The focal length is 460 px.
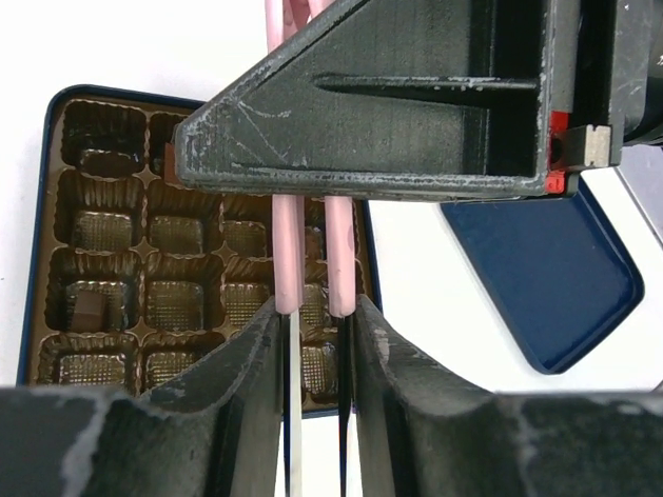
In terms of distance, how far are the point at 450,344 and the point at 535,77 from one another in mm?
282

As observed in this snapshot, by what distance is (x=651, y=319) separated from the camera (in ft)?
1.526

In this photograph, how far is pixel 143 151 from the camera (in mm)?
261

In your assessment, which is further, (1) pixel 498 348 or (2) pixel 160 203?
(1) pixel 498 348

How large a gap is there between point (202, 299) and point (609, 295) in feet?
1.285

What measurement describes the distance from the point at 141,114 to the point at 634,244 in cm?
50.4

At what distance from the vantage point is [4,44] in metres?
0.289

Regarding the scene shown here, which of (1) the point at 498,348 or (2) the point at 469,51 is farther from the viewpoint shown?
(1) the point at 498,348

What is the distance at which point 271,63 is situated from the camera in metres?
0.099

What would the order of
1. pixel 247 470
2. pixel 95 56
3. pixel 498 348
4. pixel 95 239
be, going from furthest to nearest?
pixel 498 348, pixel 95 56, pixel 95 239, pixel 247 470

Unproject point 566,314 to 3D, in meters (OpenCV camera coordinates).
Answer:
(0.214, 0.060, 0.415)

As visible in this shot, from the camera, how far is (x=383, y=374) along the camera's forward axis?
0.084 m

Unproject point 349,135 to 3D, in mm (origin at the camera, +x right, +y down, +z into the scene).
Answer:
(4, -26, 104)

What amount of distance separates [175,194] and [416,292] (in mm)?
194

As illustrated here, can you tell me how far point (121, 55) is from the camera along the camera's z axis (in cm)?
32.1

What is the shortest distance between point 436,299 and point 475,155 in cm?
26.4

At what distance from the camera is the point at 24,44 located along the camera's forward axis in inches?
11.58

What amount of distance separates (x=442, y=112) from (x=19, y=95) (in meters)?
0.291

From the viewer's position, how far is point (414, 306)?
35.3 centimetres

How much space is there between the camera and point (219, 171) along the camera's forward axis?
9.8 centimetres

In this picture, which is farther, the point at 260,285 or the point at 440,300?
the point at 440,300

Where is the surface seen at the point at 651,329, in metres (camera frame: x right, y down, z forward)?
(0.323, 0.081, 0.461)

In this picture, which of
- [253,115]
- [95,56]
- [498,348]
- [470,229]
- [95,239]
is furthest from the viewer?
[470,229]
